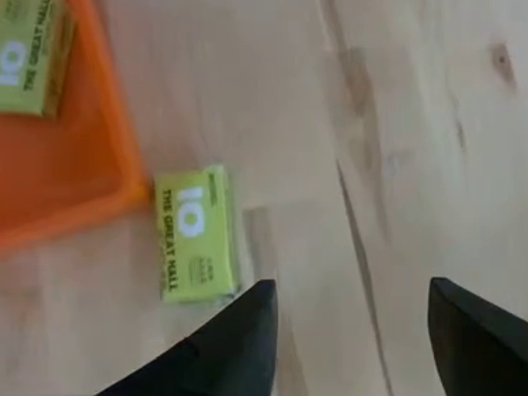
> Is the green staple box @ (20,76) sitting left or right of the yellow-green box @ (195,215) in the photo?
left
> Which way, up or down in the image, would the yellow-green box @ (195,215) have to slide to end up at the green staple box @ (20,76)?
up
